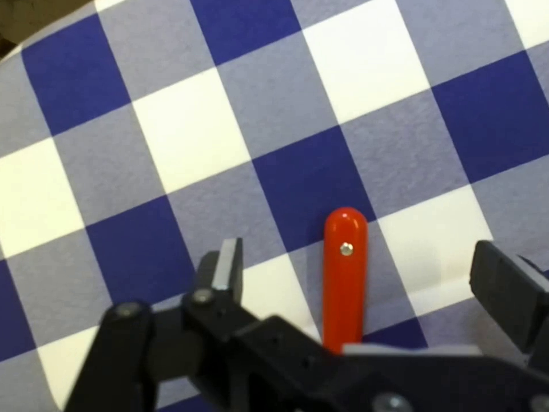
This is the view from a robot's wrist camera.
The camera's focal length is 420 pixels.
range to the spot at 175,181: 0.185 m.
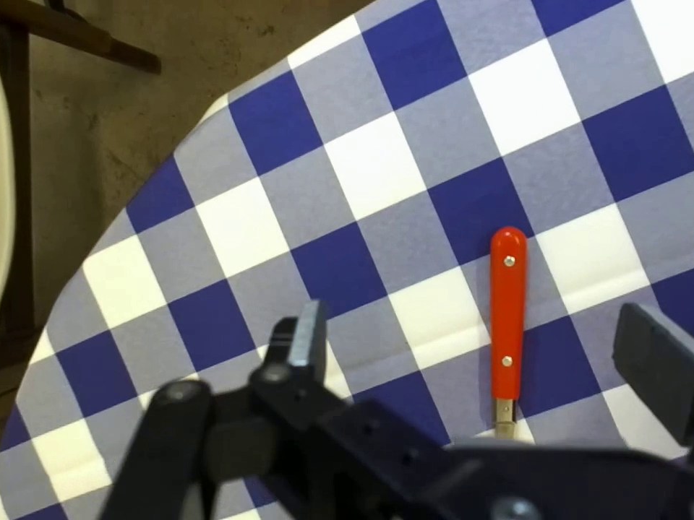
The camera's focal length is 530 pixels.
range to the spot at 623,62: 0.249 m.
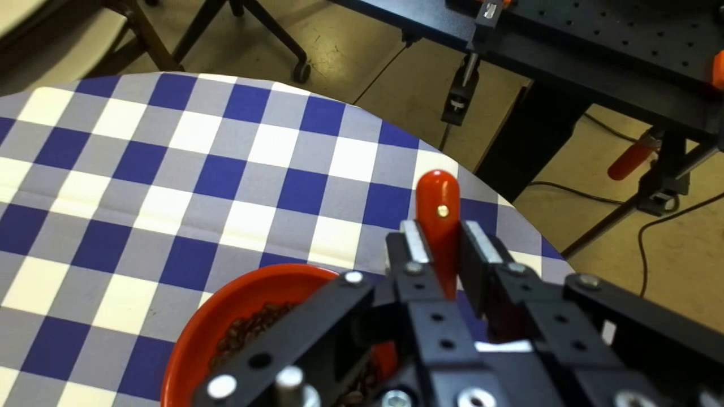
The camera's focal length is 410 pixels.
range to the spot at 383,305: 0.119 m.
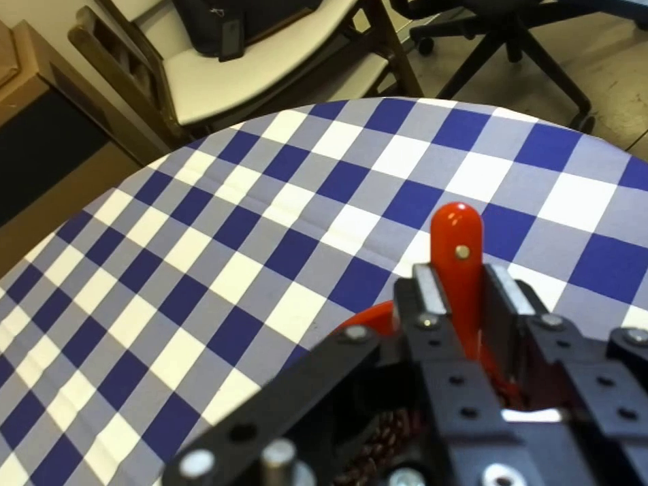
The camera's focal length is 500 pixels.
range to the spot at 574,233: 0.347 m.
